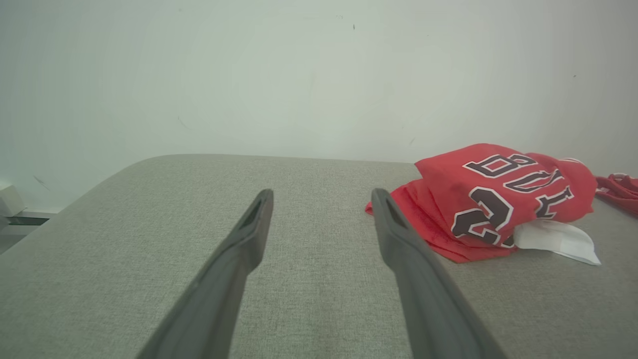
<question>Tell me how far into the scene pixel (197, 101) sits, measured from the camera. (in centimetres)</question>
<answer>56.5 centimetres</answer>
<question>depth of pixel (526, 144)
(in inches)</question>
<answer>25.2 inches</answer>
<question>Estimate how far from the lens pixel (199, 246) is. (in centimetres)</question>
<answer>24.8 centimetres</answer>
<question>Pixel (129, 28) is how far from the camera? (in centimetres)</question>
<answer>48.7 centimetres</answer>
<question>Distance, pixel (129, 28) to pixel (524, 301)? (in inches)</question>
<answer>31.5 inches</answer>
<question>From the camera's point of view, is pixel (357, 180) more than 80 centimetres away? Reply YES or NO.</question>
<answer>NO</answer>
